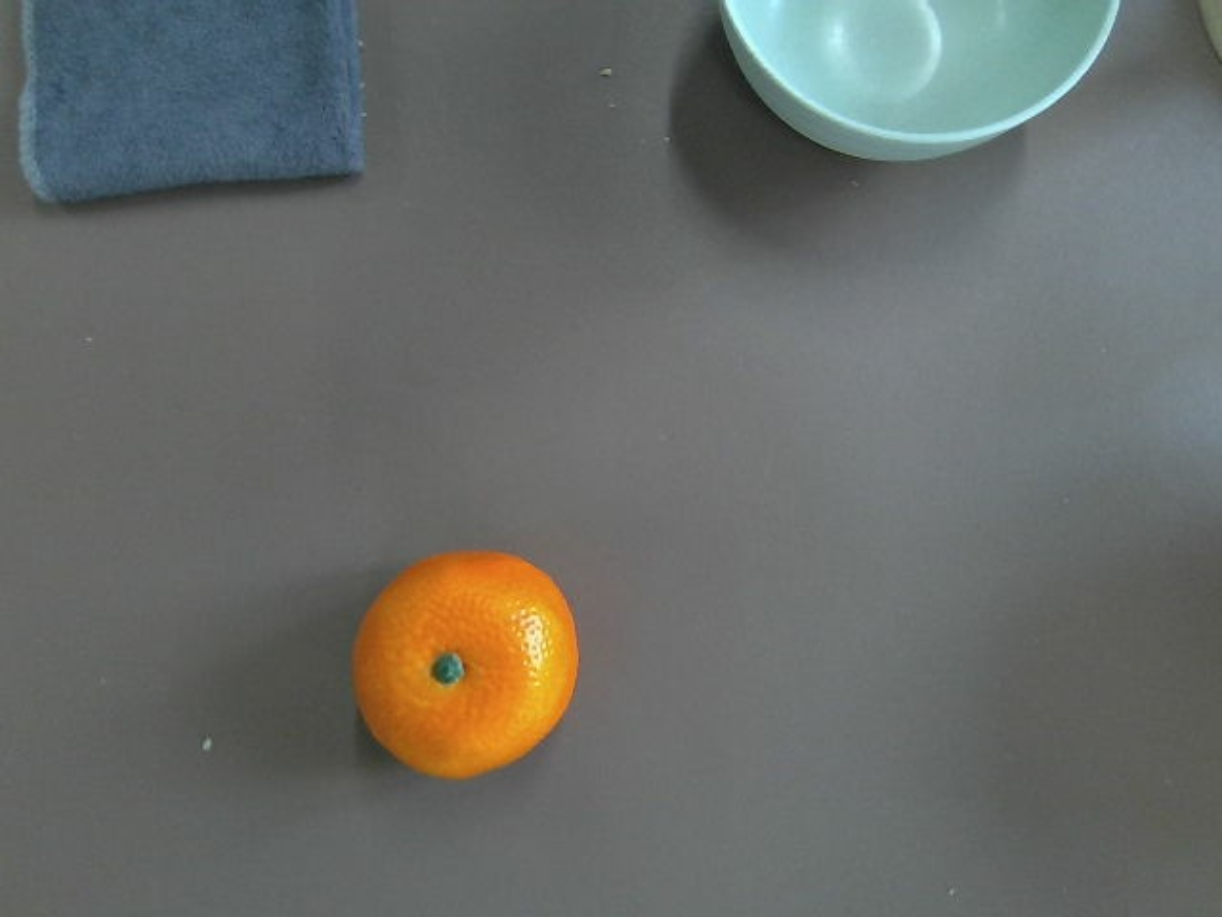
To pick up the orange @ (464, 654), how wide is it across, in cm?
7 centimeters
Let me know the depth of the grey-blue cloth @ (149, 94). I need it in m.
0.33 meters
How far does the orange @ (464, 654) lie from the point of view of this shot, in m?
0.27 meters
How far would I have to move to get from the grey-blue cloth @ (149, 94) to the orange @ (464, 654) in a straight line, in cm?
24 centimeters
